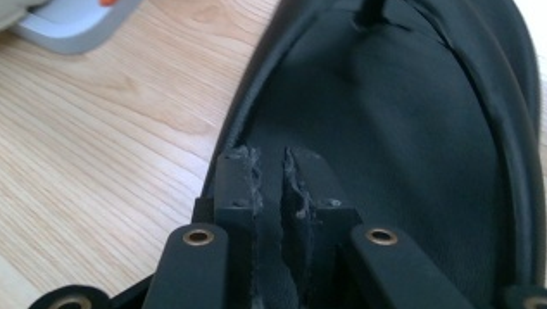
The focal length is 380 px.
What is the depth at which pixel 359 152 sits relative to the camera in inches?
6.11

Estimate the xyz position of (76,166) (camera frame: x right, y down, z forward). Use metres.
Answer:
(-0.088, 0.005, 0.161)

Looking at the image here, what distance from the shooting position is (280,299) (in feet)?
0.368

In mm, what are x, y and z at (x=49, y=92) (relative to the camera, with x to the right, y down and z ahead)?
(-114, -32, 180)

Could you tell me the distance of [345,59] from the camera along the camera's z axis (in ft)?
0.592

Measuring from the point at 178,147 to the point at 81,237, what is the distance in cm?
5.5

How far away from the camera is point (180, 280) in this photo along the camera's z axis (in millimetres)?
58

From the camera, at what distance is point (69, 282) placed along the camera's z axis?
13.8cm

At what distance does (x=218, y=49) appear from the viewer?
19.1 cm

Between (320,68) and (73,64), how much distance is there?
127 mm

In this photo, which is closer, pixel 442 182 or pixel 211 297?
pixel 211 297

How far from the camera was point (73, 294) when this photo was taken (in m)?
0.057

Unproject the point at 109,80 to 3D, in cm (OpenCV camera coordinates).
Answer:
(-8.3, -3.8, 18.3)

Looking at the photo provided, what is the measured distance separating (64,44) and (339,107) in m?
0.142

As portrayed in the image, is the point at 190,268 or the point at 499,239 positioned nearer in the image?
the point at 190,268

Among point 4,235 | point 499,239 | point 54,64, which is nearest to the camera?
point 499,239

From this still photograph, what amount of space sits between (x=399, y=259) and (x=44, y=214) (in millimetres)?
146

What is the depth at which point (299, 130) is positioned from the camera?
0.542ft

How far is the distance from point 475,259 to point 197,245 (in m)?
0.091

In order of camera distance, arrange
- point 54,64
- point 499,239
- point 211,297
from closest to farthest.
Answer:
1. point 211,297
2. point 499,239
3. point 54,64

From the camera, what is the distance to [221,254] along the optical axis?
0.212 ft

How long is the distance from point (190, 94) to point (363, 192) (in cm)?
9.2

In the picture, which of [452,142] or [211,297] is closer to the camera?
[211,297]
